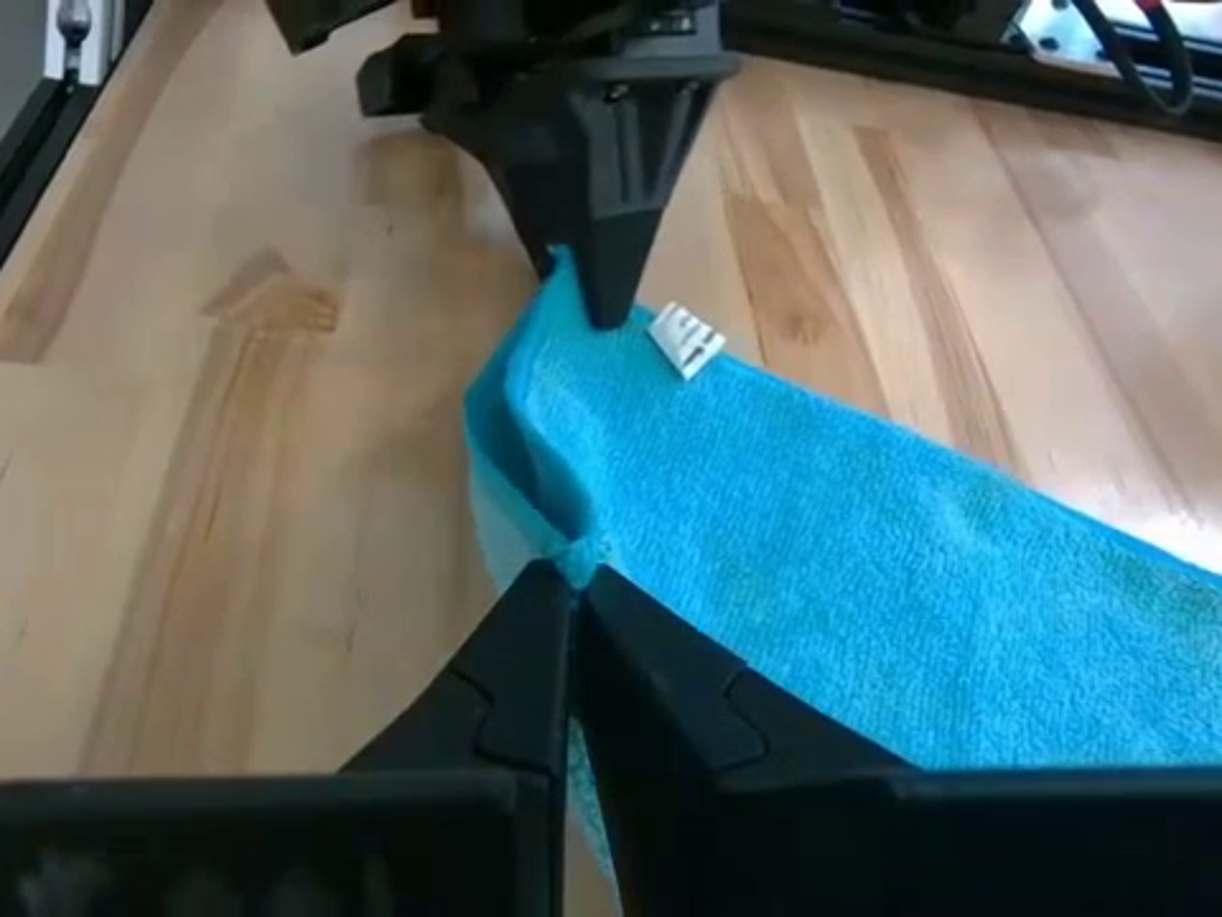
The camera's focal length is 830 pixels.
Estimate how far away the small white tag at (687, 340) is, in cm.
26.4
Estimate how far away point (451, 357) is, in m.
0.247
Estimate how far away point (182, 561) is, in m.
0.195
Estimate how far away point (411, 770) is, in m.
0.057
